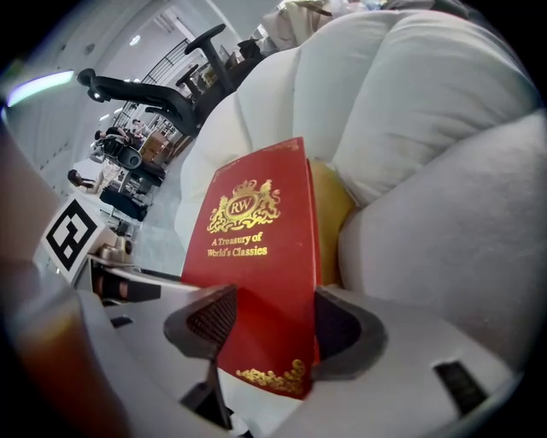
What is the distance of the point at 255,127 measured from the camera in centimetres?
30.8

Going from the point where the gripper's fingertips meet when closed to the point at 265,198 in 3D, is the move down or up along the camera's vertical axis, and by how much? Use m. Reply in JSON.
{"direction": "up", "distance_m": 0.074}

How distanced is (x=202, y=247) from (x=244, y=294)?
2.76 inches

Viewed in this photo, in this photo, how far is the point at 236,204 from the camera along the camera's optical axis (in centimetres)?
13.2

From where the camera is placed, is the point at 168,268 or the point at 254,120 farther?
the point at 168,268

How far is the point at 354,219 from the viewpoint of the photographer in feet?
0.499

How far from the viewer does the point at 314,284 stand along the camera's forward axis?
0.266 feet

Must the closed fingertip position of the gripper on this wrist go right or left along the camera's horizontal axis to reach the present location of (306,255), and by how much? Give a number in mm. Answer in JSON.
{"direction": "right", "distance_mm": 31}

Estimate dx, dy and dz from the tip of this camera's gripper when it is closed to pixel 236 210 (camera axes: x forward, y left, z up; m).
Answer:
(0.022, 0.031, 0.065)

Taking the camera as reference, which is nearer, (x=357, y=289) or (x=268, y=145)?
(x=357, y=289)

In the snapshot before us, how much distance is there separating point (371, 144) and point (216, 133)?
0.407 m

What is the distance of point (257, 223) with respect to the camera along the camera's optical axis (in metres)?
0.114

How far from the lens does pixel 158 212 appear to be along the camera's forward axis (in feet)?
4.595

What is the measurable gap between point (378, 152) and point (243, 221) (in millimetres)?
178

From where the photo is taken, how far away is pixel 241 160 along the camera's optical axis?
0.155 metres

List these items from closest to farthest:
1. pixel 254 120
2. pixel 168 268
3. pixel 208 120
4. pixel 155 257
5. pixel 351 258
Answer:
pixel 351 258, pixel 254 120, pixel 208 120, pixel 168 268, pixel 155 257

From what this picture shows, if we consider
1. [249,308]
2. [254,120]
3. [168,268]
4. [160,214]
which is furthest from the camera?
[160,214]

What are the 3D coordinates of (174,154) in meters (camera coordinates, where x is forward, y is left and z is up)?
(2.016, 1.949, 1.330)

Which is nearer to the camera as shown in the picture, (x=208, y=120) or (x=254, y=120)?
(x=254, y=120)

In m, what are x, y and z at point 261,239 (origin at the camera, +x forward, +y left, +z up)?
(0.108, 0.010, -0.016)

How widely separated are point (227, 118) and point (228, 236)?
406 millimetres

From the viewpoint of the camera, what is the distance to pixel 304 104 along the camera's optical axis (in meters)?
0.212

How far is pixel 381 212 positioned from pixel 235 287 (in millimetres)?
152

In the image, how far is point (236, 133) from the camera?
0.335m

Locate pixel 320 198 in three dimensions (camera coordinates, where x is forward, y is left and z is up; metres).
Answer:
(0.178, -0.067, 0.034)

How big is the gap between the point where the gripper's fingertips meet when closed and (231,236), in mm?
53

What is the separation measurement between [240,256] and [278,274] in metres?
0.037
